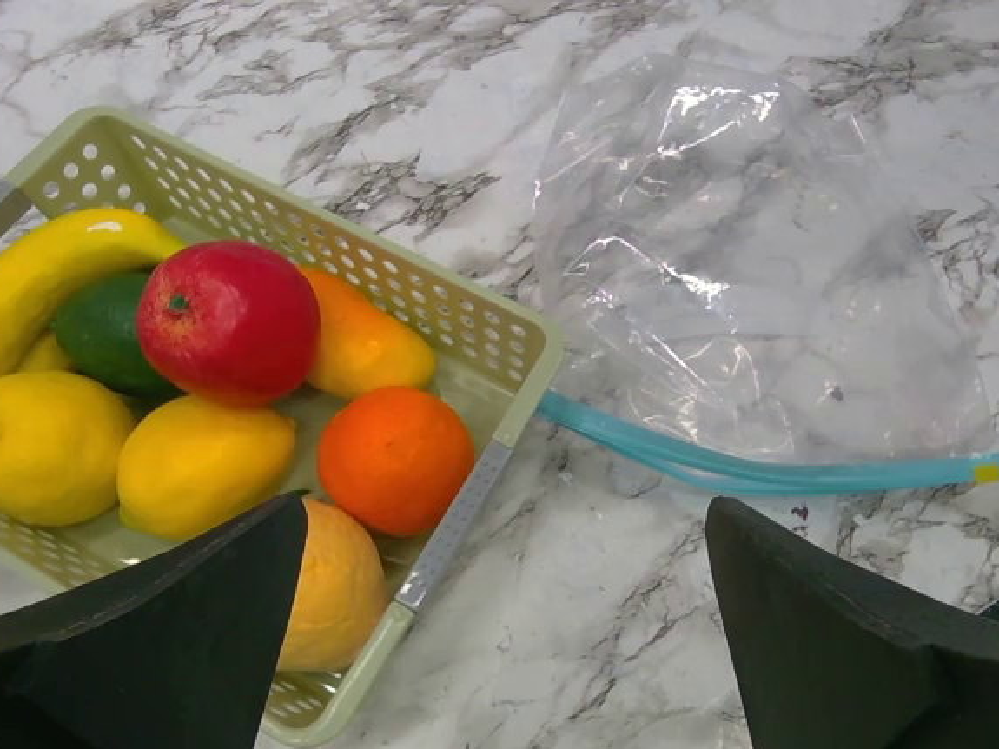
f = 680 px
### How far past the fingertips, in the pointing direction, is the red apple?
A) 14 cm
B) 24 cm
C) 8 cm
A

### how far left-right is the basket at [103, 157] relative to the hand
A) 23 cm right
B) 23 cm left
B

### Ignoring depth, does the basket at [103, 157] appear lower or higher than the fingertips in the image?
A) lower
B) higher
B

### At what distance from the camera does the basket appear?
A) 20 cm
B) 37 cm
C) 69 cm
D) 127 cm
B

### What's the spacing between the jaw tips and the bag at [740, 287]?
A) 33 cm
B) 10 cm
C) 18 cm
A

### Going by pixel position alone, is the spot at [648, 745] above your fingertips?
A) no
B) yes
A

